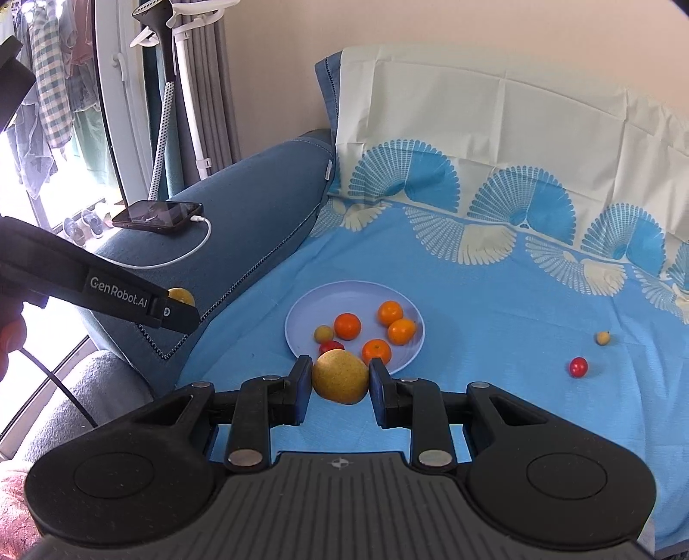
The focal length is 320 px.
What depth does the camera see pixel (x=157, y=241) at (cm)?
38.5 centimeters.
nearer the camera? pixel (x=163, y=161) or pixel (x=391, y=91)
Pixel (x=391, y=91).
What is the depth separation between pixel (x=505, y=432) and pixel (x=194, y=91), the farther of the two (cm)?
64.5 centimeters.
